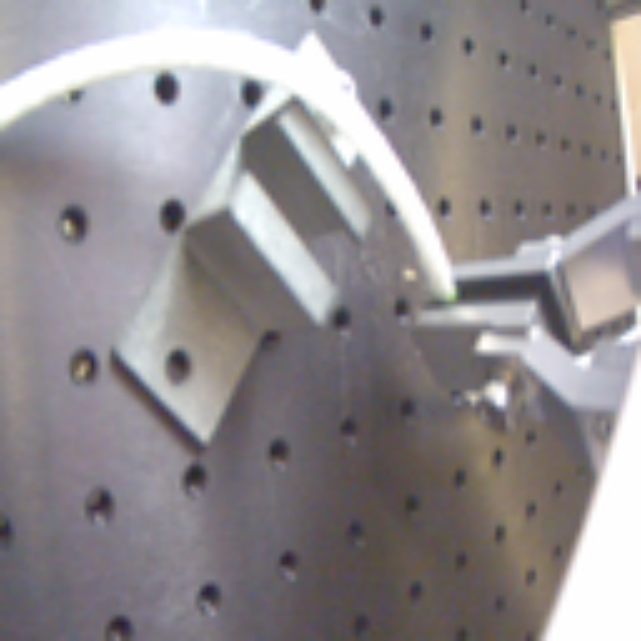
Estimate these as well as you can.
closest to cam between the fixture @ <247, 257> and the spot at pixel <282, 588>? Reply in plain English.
That would be the fixture @ <247, 257>.
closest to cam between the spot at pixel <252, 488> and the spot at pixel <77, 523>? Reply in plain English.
That would be the spot at pixel <77, 523>.
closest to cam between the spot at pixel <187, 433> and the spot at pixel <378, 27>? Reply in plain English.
That would be the spot at pixel <187, 433>.
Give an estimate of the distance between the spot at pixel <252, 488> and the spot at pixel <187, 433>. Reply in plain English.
I get 0.9 inches.
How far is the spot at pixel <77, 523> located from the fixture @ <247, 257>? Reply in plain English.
Roughly 2.4 inches.
